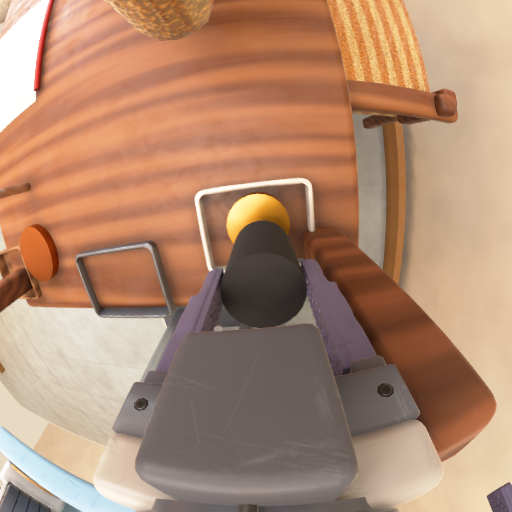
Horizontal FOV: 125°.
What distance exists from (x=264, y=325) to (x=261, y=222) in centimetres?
9.7

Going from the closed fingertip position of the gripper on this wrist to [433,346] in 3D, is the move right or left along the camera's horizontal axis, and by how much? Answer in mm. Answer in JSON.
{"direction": "right", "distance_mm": 79}

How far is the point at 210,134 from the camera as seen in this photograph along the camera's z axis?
25.2 centimetres

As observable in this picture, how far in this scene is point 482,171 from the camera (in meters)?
0.441

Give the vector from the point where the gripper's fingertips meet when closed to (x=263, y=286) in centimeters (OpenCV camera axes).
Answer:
(0.0, 0.6, -2.2)

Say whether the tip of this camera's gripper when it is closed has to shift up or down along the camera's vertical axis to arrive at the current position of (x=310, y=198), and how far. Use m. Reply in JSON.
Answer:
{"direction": "up", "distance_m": 0.081}

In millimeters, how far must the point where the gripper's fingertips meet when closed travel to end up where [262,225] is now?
53

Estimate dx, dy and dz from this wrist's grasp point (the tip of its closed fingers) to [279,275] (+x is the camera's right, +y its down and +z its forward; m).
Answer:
(0.009, -0.002, -0.025)

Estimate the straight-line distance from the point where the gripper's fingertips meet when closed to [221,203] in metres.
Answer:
0.147

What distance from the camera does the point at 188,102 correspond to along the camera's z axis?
0.236 m

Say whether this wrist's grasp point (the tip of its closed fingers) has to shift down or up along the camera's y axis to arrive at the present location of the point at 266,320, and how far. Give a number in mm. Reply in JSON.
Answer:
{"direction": "down", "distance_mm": 30}

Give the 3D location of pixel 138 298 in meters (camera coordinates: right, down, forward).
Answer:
(-0.188, 0.068, 0.337)

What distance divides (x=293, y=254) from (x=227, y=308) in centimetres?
5.9

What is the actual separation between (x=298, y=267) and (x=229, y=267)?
0.042 meters

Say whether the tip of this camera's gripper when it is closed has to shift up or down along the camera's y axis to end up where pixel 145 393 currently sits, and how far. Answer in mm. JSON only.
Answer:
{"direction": "down", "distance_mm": 27}

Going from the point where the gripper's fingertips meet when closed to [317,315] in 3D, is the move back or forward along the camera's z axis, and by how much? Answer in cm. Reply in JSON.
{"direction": "back", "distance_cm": 5.3}

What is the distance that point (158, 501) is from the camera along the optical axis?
2.5cm

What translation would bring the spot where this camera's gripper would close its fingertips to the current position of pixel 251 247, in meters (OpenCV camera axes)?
(-0.008, -0.019, -0.017)

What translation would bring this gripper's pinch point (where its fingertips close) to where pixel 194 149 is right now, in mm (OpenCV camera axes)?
(-80, -143, 90)

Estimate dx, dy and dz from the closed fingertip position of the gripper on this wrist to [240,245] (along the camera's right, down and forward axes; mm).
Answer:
(-16, -21, 0)
